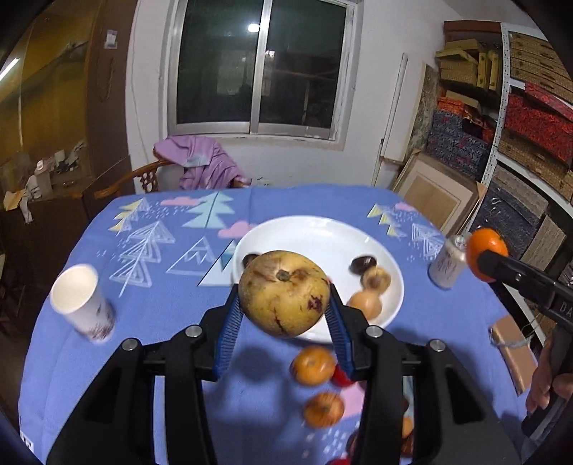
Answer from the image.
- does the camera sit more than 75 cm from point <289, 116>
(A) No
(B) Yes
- B
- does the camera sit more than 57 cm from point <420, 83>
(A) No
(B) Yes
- B
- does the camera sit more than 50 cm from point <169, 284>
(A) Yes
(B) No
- B
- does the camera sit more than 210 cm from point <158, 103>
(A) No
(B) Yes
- A
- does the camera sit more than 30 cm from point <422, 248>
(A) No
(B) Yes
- B
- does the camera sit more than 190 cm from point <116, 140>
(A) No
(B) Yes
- A
